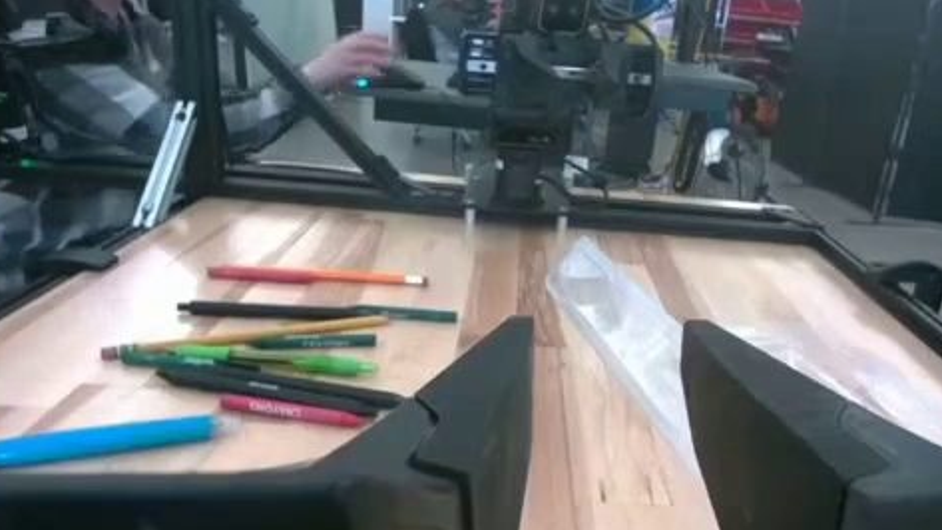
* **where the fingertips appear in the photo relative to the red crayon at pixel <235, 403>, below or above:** Above.
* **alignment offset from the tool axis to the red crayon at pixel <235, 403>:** Left: 8 in, down: 7 in.
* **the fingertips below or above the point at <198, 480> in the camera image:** Above.
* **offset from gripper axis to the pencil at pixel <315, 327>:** Left: 7 in, down: 7 in.
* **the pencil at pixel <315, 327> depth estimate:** 19 in.
